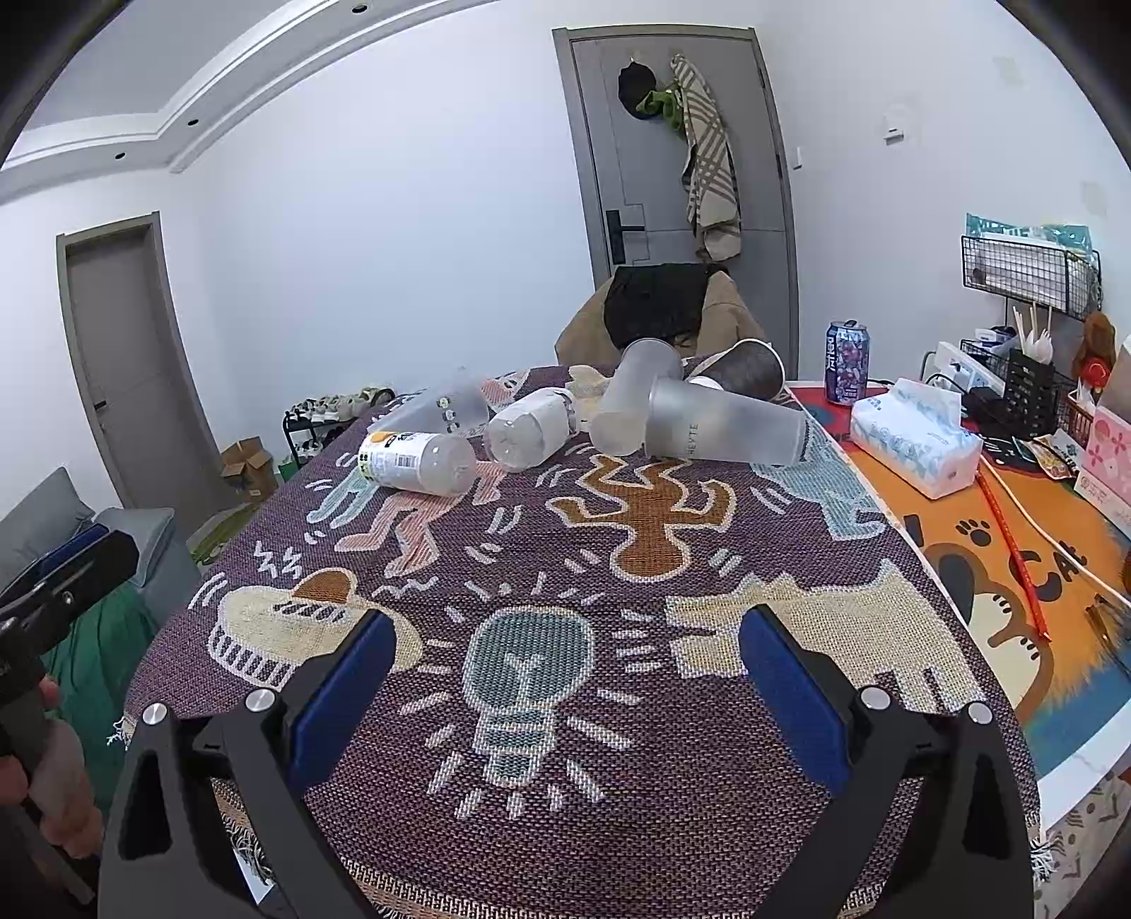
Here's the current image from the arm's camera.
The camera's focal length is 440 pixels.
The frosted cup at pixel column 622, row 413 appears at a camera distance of 17.3 inches.
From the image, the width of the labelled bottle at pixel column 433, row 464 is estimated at 2.3 inches.
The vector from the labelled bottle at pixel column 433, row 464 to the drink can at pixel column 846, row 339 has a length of 20.7 inches.
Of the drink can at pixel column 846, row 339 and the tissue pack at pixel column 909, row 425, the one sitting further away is the drink can.
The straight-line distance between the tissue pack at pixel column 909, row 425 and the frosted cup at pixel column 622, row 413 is 11.9 inches.
